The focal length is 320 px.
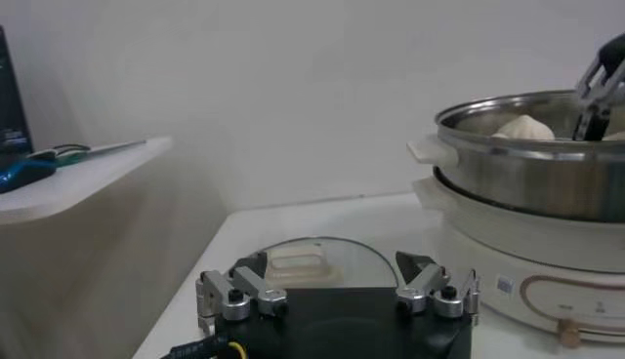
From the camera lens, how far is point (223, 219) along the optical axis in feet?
2.591

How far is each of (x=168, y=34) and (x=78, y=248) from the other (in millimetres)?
601

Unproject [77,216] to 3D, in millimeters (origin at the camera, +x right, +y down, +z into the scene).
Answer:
(-597, 84, 796)

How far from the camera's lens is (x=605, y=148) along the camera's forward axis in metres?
0.258

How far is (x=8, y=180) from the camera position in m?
0.417

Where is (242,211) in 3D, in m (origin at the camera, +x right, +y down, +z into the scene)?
(-0.176, 0.069, 0.774)

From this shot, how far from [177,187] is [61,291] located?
0.492 metres

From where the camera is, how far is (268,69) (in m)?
0.662

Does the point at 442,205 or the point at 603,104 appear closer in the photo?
the point at 603,104

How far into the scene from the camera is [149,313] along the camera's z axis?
0.902 metres

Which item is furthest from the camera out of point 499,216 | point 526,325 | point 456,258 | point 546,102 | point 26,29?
point 26,29

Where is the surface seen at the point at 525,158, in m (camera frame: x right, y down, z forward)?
(0.193, -0.022, 0.293)

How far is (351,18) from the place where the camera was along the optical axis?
621 mm

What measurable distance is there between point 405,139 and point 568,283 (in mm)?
440

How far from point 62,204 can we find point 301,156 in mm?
454

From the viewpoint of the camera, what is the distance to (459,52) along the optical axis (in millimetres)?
635

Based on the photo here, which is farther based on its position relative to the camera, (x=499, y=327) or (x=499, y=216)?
(x=499, y=327)

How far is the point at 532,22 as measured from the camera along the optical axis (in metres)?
0.611

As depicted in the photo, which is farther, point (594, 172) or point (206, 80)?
point (206, 80)

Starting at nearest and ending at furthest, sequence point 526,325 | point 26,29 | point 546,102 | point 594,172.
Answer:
point 594,172
point 526,325
point 546,102
point 26,29

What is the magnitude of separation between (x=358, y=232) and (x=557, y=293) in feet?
1.094

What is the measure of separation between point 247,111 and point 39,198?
16.10 inches

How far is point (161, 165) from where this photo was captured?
744 mm
